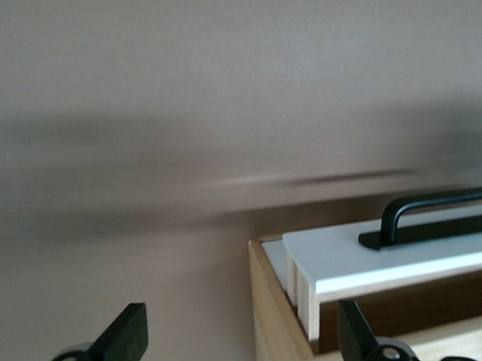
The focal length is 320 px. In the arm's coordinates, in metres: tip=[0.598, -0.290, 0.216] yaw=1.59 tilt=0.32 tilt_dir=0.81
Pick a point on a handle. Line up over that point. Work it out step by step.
Handle: pixel (404, 204)
Where the gripper would land: (210, 183)
Error right in the picture ≈ 0.139 m
Error up in the picture ≈ 0.016 m (measured parallel to the ground, though from here the point appears below the landing spot)
Picture right, in the arm's axes = (cos(yaw), sin(yaw)) = (cos(1.59), sin(1.59)) = (-0.019, 1.000)
Picture up, in the arm's axes = (-sin(yaw), cos(yaw)) = (-1.000, -0.019)
Move = error right × picture right + error up × picture up = 0.139 × (-0.019, 1.000) + 0.016 × (-1.000, -0.019) = (-0.019, 0.139) m
New position = tip + move = (0.598, -0.290) + (-0.019, 0.139) = (0.579, -0.151) m
Distance to move = √((-0.019)² + 0.139²) = 0.140 m
Lined up already (within 0.02 m)? 0.140 ≥ 0.02, so no
